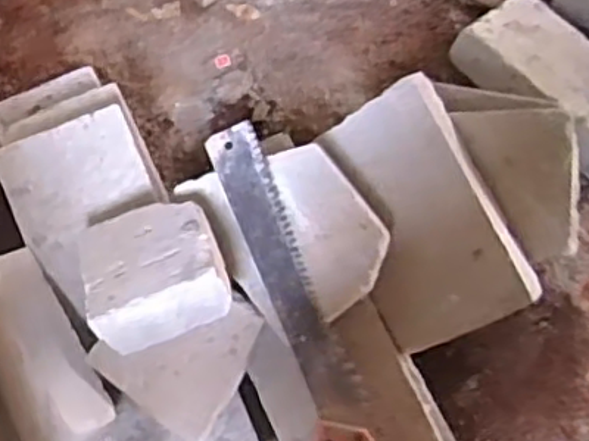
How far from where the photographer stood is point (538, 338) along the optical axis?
1265mm

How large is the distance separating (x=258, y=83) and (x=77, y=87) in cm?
29.1

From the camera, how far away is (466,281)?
107.5 cm

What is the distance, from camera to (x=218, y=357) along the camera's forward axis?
3.533 ft

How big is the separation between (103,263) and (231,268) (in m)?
0.17

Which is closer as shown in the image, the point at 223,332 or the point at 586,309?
the point at 223,332

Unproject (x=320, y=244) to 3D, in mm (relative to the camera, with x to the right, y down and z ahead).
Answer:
(32, 31, 1061)

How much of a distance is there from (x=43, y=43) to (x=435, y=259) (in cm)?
81.0

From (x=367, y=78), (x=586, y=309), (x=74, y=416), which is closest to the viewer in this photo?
(x=74, y=416)

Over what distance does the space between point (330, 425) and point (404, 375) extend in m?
0.13

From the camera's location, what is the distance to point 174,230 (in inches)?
40.75

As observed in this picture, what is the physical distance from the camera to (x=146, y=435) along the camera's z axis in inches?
44.25

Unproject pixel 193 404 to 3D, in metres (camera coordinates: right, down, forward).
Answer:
(-0.131, 0.240, 1.072)

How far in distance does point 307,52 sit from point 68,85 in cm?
40.1

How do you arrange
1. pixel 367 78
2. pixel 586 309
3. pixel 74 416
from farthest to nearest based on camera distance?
pixel 367 78, pixel 586 309, pixel 74 416

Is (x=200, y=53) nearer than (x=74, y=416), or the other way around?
(x=74, y=416)

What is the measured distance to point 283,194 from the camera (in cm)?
107.3

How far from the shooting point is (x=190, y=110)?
1.36 m

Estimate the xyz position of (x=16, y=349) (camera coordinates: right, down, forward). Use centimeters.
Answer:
(-36.1, 16.8, 106.4)

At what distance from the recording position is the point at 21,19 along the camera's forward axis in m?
1.49

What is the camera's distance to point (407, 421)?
109.9 centimetres

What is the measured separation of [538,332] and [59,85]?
82.6cm
